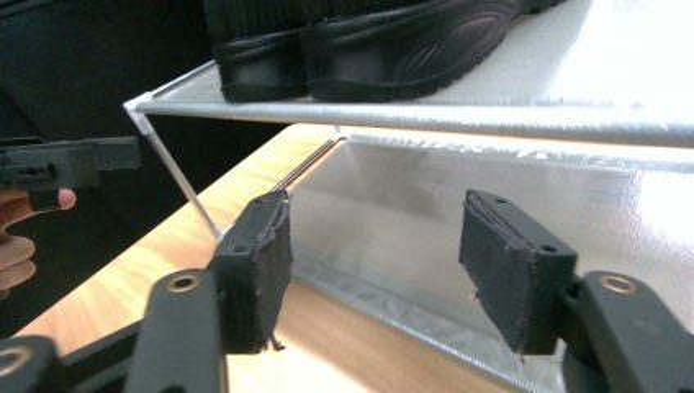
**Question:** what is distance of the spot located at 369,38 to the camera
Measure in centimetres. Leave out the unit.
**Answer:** 15.4

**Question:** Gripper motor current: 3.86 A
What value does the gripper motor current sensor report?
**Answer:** 3.86 A

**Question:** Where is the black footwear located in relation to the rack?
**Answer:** The black footwear is on the upper shelf of the rack.

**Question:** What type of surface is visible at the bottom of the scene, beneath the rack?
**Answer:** The surface is light-coloured and has a wood-grain appearance.

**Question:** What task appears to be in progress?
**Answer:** Apparently arranging footwear on a rack

